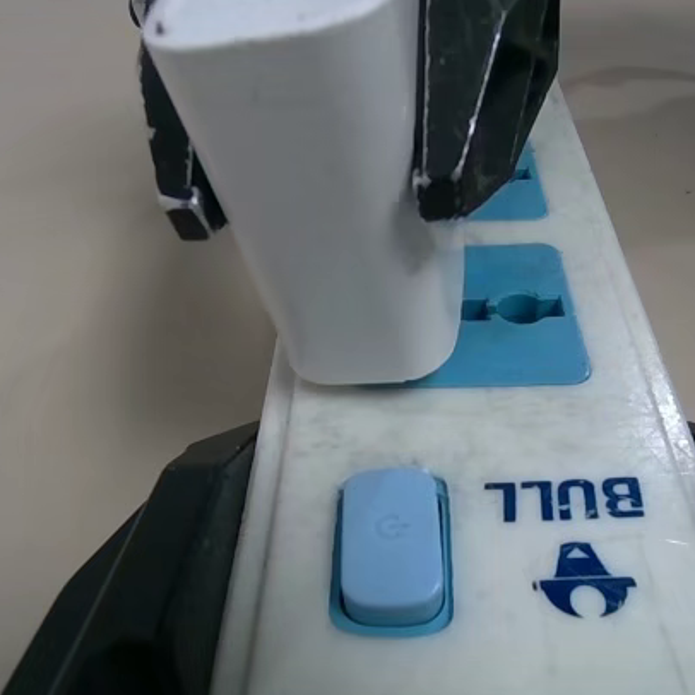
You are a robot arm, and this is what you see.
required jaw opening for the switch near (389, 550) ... 1.1 centimeters
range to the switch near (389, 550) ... 7.2 centimeters
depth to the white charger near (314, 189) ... 6.4 centimeters
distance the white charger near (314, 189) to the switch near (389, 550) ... 3.8 centimeters
